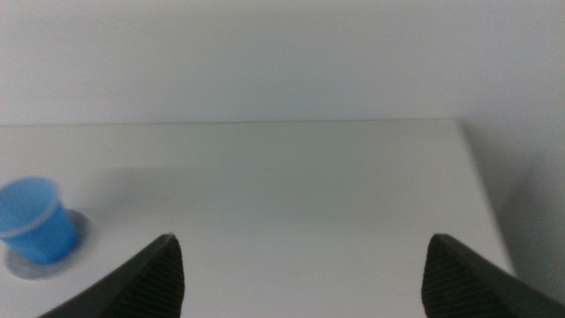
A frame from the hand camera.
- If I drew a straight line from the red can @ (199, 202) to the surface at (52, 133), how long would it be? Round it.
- Not visible
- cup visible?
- Yes
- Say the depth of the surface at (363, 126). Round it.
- Around 0.58m
